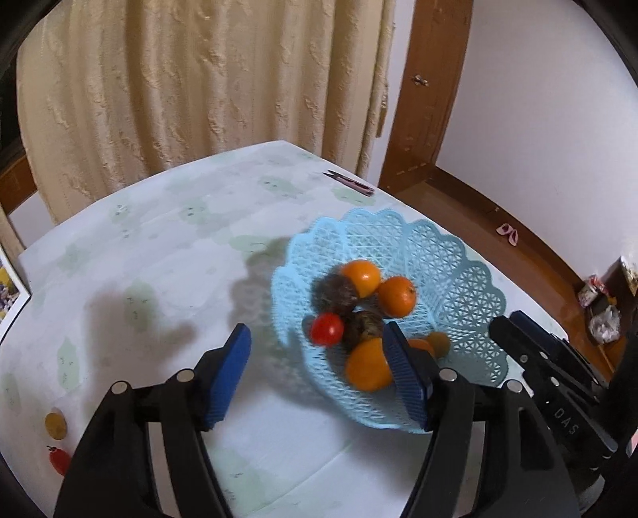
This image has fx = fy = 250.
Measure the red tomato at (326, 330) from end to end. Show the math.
Real size ≈ 2.6 cm
Edges: (324, 346), (329, 313)
Apparent size = √((329 - 324)² + (346 - 313)²) = 33 px
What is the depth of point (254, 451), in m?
0.136
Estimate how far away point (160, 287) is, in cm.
22.6
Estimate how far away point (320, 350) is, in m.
0.183
